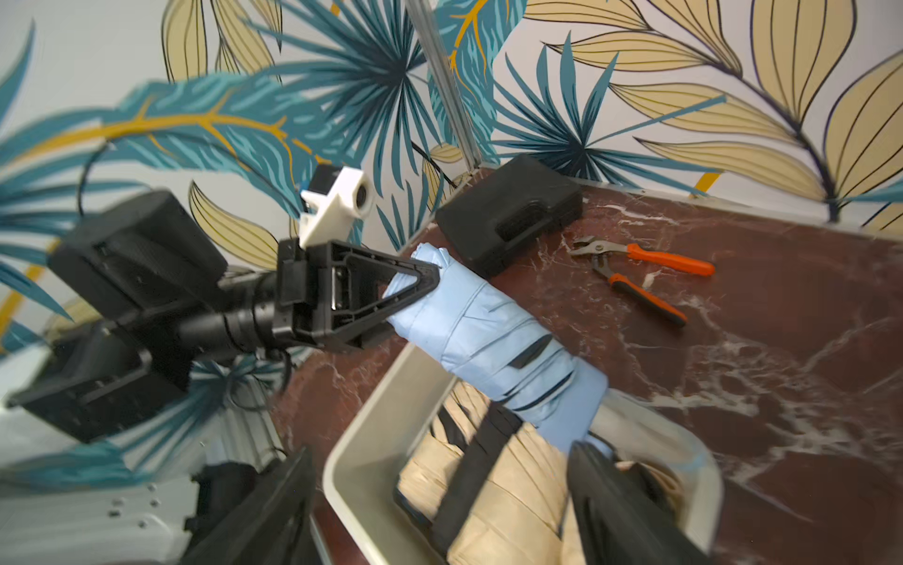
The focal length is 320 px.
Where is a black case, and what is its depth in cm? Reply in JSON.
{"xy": [525, 201], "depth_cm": 57.7}
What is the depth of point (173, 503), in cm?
34.1
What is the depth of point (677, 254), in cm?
47.3
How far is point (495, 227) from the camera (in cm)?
57.1
